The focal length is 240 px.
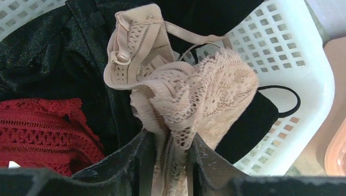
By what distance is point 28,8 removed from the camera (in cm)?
16.9

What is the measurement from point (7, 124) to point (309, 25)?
24.4 centimetres

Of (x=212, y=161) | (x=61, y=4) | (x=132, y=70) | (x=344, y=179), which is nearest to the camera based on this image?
(x=344, y=179)

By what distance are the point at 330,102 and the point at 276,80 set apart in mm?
56

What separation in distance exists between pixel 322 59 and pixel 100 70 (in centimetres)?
19.9

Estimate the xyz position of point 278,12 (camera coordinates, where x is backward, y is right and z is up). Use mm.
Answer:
(-202, 92, 75)

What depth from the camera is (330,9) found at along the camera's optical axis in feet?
1.093

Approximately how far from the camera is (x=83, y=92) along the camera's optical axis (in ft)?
0.642

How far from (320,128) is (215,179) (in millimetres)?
236

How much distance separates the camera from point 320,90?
0.222m

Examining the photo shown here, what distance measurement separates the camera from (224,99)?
138 mm

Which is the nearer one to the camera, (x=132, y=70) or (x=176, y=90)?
(x=176, y=90)

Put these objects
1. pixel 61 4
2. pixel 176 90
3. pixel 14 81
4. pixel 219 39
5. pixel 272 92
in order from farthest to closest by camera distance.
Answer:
pixel 272 92, pixel 219 39, pixel 61 4, pixel 14 81, pixel 176 90

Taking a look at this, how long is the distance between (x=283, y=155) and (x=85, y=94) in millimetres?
184

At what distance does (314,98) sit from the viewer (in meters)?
0.225

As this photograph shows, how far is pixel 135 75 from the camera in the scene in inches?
5.67

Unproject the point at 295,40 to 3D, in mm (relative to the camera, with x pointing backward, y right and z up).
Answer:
(-212, 113, 52)

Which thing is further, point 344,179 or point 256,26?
point 256,26

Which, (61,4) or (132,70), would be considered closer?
(132,70)

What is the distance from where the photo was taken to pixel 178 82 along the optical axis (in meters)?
0.118

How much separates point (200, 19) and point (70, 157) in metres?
0.159

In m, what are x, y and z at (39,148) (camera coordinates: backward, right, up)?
(-0.159, -0.090, -0.034)

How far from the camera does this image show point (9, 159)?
15.2cm
